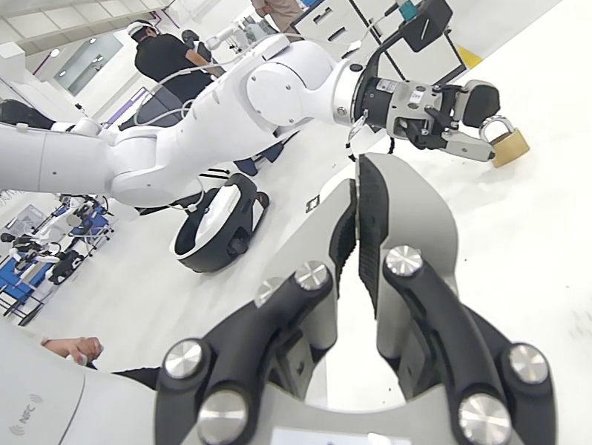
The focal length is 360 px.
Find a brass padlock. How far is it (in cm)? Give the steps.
Pixel: (511, 145)
Endpoints: (491, 116), (513, 159)
Span in the image = √((513 - 491)² + (159 - 116)²) = 48 px
True span ≈ 5.7 cm
Depth = focal length · true span / span in the image = 360 · 5.7 / 48 = 42.8 cm
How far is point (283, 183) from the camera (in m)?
2.987
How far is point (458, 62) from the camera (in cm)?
225.3
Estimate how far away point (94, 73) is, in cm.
572.2
